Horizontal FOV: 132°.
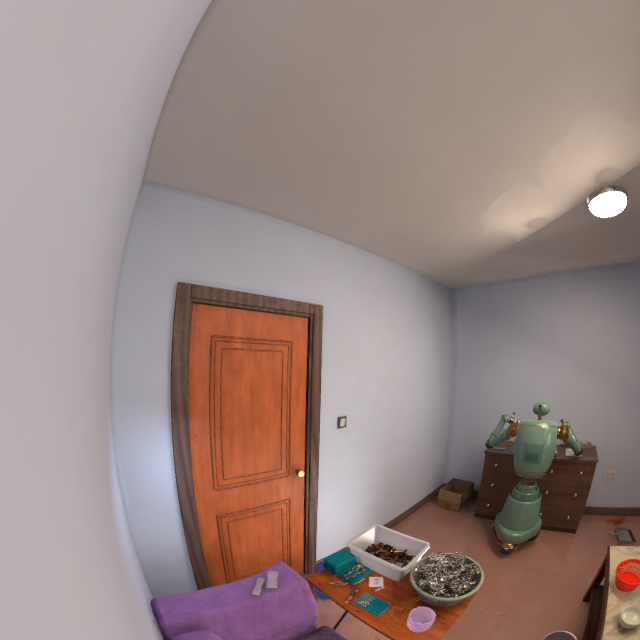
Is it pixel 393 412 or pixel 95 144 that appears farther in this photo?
pixel 393 412

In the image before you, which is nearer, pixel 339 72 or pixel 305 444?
pixel 339 72

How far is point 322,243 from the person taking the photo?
1873 mm

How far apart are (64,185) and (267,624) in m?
1.449

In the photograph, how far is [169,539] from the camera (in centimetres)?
100.9

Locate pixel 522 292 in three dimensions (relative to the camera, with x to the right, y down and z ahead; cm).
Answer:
(221.7, -30.1, 246.0)

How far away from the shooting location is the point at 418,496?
2.486m

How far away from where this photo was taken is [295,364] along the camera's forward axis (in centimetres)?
167.1

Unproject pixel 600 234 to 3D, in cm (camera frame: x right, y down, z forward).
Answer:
(207.1, -63.1, 121.6)

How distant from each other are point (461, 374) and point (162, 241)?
3217 mm

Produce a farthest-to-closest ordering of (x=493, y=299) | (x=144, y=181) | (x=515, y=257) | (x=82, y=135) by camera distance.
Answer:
(x=493, y=299) > (x=515, y=257) > (x=144, y=181) > (x=82, y=135)

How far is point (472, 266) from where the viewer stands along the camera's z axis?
2321mm

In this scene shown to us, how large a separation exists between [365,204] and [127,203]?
1192 millimetres

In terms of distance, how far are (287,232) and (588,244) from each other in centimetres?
237.3

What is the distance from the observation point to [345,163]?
109.8 centimetres

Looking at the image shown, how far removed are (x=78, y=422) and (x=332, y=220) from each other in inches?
64.72

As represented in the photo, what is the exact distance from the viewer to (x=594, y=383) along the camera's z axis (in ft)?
5.616

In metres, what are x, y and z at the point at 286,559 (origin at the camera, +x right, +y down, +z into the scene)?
(-0.239, 1.709, 1.446)

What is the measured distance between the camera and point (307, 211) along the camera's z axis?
1.559 metres

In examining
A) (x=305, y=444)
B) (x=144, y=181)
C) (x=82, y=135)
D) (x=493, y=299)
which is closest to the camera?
(x=82, y=135)

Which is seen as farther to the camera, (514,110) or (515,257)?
(515,257)

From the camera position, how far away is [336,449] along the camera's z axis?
1802 mm

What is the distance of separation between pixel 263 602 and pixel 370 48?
77.69 inches
